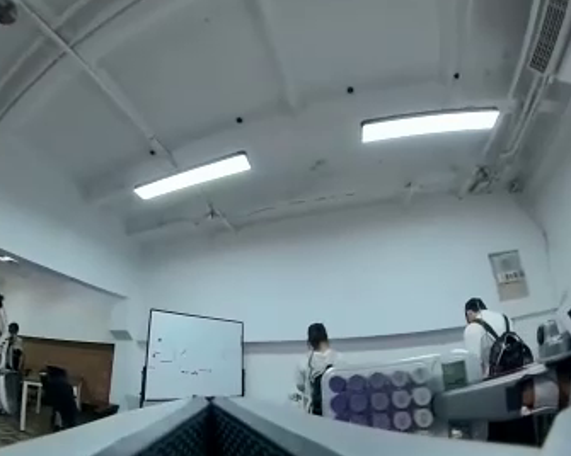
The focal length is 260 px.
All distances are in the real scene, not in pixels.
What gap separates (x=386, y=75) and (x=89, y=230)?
374.9 cm

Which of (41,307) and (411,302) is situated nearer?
(411,302)

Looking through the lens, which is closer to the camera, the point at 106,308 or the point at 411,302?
the point at 411,302

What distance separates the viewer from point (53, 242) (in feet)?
7.048

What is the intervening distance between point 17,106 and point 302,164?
3.031 m

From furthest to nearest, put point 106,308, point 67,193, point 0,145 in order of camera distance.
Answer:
point 106,308
point 67,193
point 0,145

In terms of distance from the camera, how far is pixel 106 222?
306.6 cm

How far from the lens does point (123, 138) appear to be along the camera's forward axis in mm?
2372

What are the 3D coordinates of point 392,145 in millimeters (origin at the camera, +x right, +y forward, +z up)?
(1170, 2850, 892)

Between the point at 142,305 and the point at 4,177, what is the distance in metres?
2.532

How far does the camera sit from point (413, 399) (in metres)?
0.200

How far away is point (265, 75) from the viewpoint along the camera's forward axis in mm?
2177

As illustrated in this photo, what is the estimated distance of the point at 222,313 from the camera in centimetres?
303.5

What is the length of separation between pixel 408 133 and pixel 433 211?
1449 millimetres

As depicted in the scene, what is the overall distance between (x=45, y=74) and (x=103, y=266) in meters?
2.454

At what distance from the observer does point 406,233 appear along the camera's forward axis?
10.141 feet

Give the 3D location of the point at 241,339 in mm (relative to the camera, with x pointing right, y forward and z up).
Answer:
(-472, 2801, -1305)

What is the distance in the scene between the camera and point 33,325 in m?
3.384

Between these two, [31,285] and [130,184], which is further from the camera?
[31,285]

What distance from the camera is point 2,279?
3.698m

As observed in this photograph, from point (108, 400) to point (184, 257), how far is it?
2589mm

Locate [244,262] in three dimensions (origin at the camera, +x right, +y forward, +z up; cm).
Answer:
(-51.8, 330.7, -44.9)

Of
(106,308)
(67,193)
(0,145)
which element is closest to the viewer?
(0,145)
